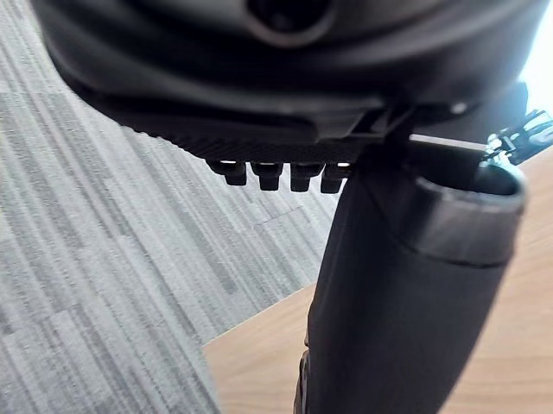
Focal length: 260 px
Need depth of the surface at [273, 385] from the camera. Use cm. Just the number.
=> 31.4
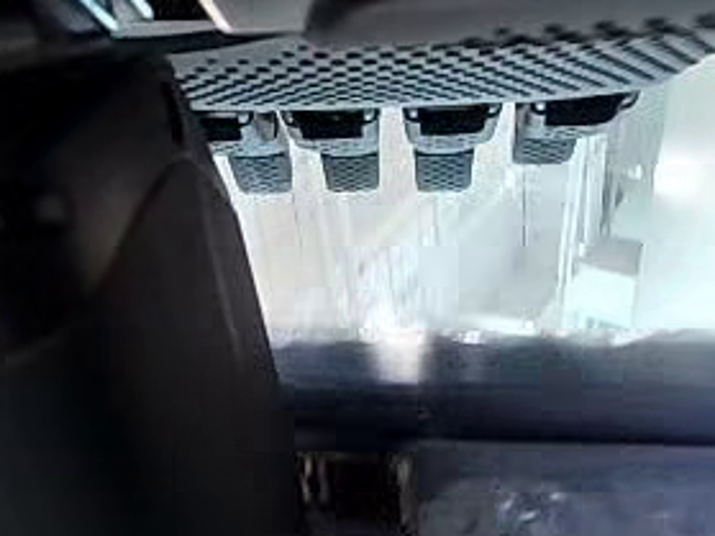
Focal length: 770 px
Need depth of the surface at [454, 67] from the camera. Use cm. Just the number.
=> 6.2
